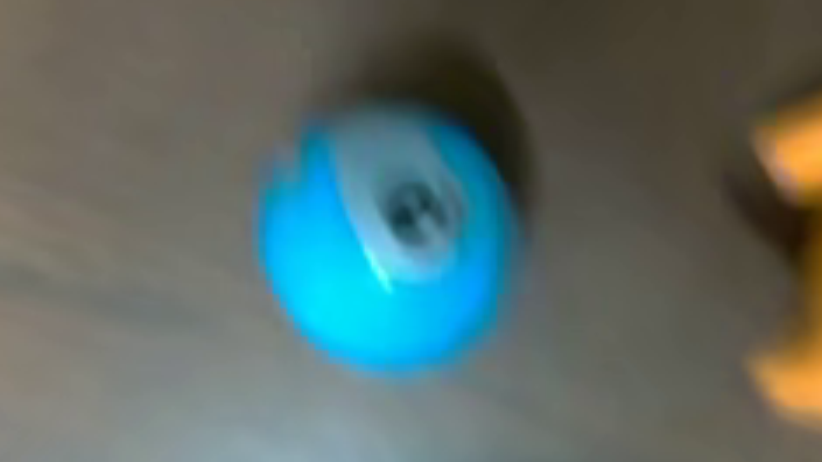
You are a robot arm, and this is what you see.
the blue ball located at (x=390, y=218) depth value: 23.7 cm
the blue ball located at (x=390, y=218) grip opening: 5.6 cm
